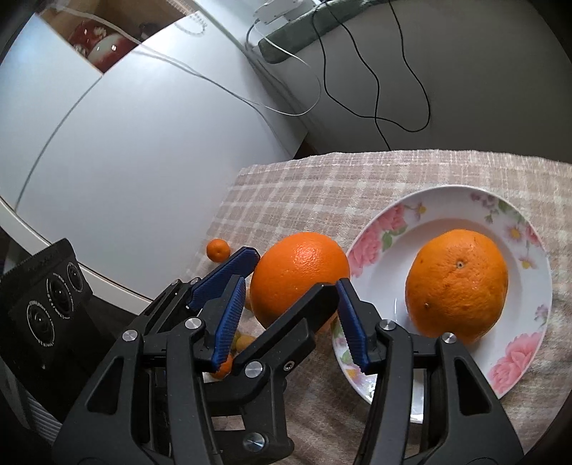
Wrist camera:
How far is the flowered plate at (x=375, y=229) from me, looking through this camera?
Somewhere near 7.0 in.
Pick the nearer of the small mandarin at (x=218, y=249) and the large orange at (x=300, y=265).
The large orange, I think.
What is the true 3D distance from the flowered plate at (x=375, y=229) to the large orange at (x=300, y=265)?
Best guess: 3.4 in.
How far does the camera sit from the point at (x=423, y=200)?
Close to 6.3 in.
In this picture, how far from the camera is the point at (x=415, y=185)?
Close to 8.1 in.
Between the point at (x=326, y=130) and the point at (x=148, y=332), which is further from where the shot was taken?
Looks like the point at (x=326, y=130).
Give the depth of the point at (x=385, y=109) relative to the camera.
Approximately 17.0 in.
